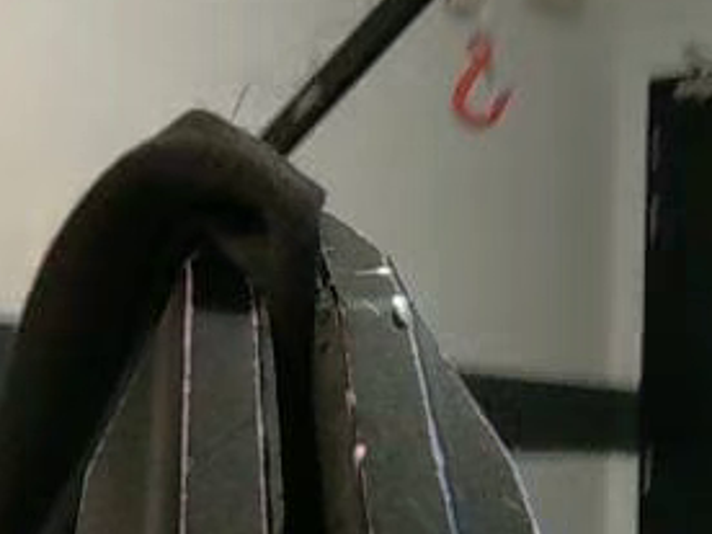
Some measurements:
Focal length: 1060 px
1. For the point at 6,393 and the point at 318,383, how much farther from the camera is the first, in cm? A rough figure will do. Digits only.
3
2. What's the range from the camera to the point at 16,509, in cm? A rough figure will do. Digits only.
10
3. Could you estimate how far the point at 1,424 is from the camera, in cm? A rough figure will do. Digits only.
11
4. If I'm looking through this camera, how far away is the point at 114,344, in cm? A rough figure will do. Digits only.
10
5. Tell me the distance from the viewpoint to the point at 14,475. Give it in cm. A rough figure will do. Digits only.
10
